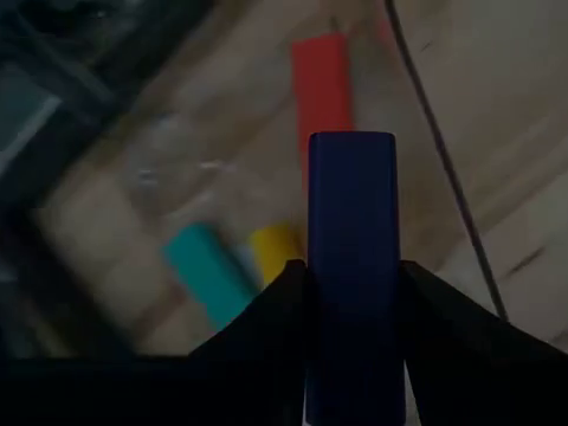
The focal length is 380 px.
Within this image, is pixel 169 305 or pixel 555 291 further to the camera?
pixel 169 305

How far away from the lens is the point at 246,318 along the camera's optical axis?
72 millimetres

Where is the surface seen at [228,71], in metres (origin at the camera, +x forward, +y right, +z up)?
(0.210, -0.029, 0.076)

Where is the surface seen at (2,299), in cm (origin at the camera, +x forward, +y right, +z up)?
(25.2, -17.2, -5.4)

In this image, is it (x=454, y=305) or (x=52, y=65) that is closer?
(x=454, y=305)

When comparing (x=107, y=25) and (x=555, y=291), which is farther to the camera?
(x=107, y=25)

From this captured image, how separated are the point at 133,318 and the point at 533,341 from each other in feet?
0.757

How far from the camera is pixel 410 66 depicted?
0.180 metres

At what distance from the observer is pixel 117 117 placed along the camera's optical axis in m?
0.231

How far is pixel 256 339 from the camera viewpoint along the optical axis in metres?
0.064

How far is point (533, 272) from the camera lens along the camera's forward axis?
0.169m

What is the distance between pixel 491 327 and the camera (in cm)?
6.5

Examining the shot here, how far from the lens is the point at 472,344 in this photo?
0.059 meters

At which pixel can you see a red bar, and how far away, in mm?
(323, 82), 176 mm

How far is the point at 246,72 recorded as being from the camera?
0.206 meters

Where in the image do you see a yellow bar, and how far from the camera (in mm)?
(276,251), 184 mm

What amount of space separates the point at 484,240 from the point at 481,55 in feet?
0.286

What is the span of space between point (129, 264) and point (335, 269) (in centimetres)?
18.1

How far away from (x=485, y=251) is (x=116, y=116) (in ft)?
0.697

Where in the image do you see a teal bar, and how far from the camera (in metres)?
(205, 272), 0.204 metres

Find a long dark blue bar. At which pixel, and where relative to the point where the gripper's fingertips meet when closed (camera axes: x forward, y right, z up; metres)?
[349, 237], offset (-0.013, -0.005, 0.014)
